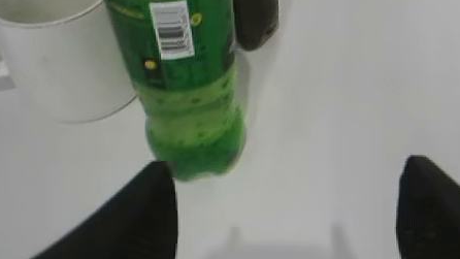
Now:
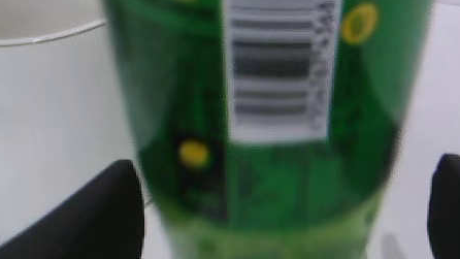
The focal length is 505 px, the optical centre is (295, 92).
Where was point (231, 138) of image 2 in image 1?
[162, 58]
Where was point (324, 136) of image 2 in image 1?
[193, 54]
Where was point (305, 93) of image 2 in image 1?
[183, 41]
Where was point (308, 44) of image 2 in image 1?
[181, 27]
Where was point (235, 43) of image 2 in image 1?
[158, 29]
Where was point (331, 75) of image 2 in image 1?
[190, 35]
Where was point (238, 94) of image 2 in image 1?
[162, 43]
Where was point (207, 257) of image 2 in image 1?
[161, 105]
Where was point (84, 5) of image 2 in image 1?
out of view
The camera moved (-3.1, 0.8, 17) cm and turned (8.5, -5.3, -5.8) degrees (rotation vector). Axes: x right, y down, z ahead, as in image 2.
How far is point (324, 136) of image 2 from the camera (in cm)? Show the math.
In image 1: (193, 54)
Lens distortion: small
Corrected for the turn = (193, 54) rotated by (-8.5, 5.3, 5.8) degrees = (241, 121)
Disparity in x = 241 − 324 = -83 px
Pixels from centre = 241 − 295 = -54 px
Depth = (focal length × move right − pixels from centre × move ahead) / disparity = (505 × (-3.1) − (-54) × 17) / (-83) = (-1565.5 − (-918)) / (-83) = -647.5 / (-83) = 7.8 cm
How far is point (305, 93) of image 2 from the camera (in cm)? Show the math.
In image 1: (183, 41)
Lens distortion: small
Corrected for the turn = (183, 41) rotated by (-8.5, 5.3, 5.8) degrees = (233, 108)
Disparity in x = 233 − 305 = -72 px
Pixels from centre = 233 − 295 = -62 px
Depth = (focal length × move right − pixels from centre × move ahead) / disparity = (505 × (-3.1) − (-62) × 17) / (-72) = (-1565.5 − (-1054)) / (-72) = -511.5 / (-72) = 7.1 cm
